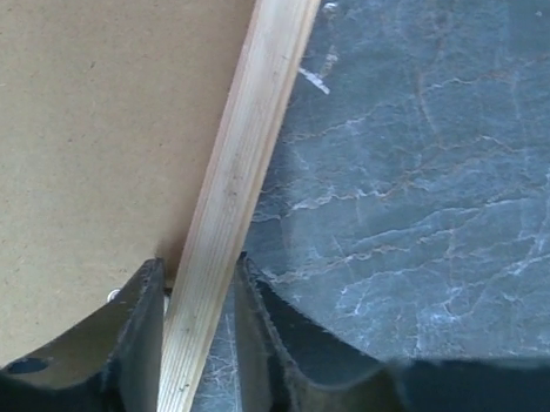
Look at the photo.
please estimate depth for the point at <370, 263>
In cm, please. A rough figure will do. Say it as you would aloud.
seventeen centimetres
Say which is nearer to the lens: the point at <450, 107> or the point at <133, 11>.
the point at <133, 11>
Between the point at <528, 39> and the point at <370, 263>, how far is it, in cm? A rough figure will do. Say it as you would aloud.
eight centimetres
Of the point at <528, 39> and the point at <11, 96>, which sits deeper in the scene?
the point at <528, 39>
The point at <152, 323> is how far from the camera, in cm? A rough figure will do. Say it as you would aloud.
eleven centimetres
